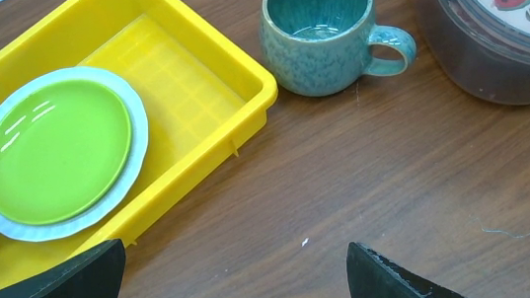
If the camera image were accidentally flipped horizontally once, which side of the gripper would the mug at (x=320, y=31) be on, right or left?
Left
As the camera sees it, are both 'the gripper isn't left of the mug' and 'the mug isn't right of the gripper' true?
No
